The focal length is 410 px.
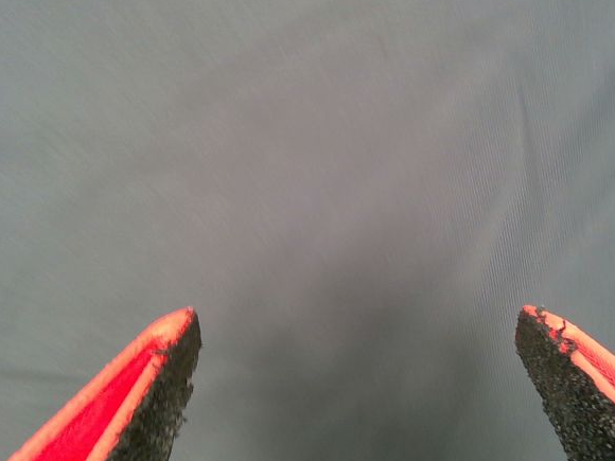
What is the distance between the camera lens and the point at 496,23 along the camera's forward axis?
16.8 cm

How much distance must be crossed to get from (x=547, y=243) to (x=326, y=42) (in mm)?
128

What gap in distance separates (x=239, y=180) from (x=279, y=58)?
0.053 metres

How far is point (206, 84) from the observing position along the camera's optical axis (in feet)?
0.553

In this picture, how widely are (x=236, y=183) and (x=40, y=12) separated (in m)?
0.103

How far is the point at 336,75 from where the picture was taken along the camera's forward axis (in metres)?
0.169

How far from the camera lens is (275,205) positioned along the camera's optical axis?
172 millimetres

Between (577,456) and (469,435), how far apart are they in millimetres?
118

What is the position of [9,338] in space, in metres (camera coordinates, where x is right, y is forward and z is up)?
(-0.125, 0.175, -0.045)

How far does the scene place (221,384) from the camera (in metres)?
0.177

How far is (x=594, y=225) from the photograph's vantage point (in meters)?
0.173

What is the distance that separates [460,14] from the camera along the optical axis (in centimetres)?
16.8

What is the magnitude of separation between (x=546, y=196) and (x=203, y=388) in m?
0.170

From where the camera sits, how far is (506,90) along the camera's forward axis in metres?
0.170

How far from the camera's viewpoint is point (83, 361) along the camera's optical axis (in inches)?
6.90

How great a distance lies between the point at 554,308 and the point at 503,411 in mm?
51

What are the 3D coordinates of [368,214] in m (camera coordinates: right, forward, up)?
(0.026, 0.173, 0.007)

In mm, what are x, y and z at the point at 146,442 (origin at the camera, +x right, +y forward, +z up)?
(-27, 70, -36)
